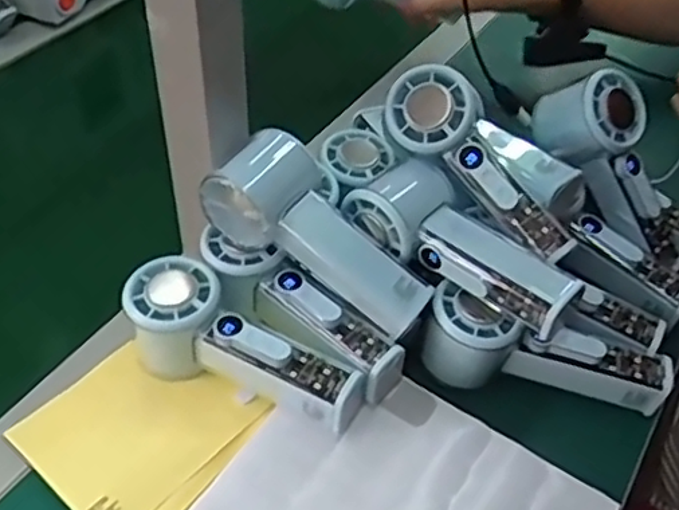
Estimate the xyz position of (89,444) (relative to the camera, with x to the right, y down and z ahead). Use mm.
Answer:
(-147, 111, 447)

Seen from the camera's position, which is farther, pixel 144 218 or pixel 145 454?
pixel 144 218

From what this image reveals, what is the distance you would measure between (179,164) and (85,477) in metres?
0.197

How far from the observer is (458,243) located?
0.461 m

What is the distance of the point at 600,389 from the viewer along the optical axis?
1.579 feet

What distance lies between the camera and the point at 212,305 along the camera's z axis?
1.505 feet

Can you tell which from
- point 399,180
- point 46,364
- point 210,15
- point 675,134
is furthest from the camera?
point 46,364

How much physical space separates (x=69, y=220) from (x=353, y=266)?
0.511 meters

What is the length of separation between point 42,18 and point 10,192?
203 millimetres

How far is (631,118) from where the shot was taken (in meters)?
0.526

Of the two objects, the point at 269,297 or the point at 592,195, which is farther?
the point at 592,195

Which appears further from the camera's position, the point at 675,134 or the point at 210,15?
the point at 675,134

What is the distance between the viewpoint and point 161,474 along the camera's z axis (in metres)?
0.441

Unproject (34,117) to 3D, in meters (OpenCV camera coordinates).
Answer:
(-0.328, -0.148, 0.806)

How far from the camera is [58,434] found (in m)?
0.448

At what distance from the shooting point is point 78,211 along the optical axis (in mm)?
850

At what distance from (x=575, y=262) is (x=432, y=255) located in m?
0.130

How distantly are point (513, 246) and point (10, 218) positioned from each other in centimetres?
62.4

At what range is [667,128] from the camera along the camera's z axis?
0.588 metres

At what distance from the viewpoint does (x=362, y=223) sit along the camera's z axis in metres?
0.483

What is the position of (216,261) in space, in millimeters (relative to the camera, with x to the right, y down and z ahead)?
(-78, 4, 476)

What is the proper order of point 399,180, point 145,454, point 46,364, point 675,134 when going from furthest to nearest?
point 46,364 > point 675,134 > point 399,180 > point 145,454

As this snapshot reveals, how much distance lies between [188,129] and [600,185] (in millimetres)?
294
